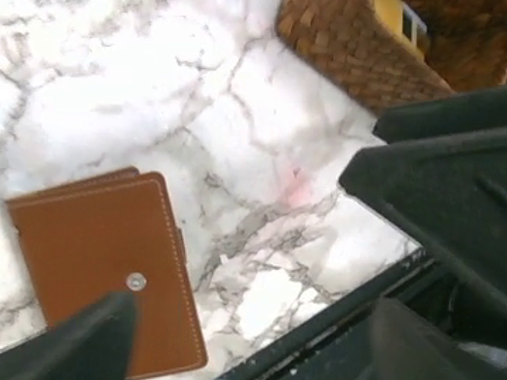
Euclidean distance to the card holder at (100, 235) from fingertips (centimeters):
15
